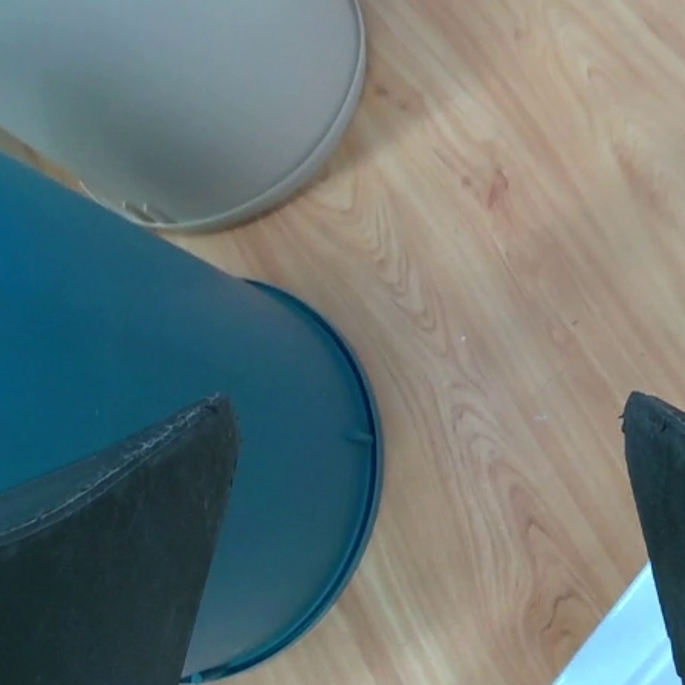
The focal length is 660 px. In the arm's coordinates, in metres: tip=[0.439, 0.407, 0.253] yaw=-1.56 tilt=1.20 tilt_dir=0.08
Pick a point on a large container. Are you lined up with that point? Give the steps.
Large container: at (8, 329)
Where the gripper would land if lowered vertically: (505, 492)
Error right in the image ≈ -0.111 m
Error up in the image ≈ 0.027 m
Image right, in the arm's axes = (cos(yaw), sin(yaw)) = (cos(-1.56), sin(-1.56)) = (0.011, -1.000)
Image up, in the arm's axes = (-sin(yaw), cos(yaw)) = (1.000, 0.011)
Move = error right × image right + error up × image up = -0.111 × (0.011, -1.000) + 0.027 × (1.000, 0.011) = (0.026, 0.111) m
Goal = tip + move = (0.439, 0.407) + (0.026, 0.111) = (0.465, 0.518) m
Distance to move = √(0.026² + 0.111²) = 0.114 m
Lined up (within 0.02 m)? 0.114 ≥ 0.02, so no
